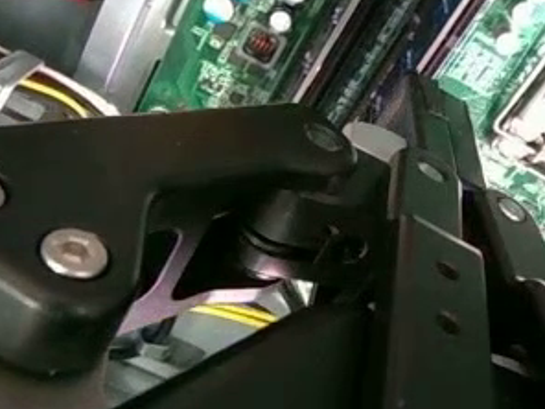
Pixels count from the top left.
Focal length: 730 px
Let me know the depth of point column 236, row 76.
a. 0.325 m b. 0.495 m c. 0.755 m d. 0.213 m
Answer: d. 0.213 m
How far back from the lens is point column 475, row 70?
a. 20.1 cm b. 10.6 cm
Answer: a. 20.1 cm
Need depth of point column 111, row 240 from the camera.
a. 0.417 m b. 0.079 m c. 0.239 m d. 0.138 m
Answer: b. 0.079 m
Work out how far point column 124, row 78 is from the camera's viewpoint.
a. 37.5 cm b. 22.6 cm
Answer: b. 22.6 cm
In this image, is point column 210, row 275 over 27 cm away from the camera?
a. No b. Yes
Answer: a. No
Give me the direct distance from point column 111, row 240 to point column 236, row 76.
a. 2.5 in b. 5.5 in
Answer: b. 5.5 in
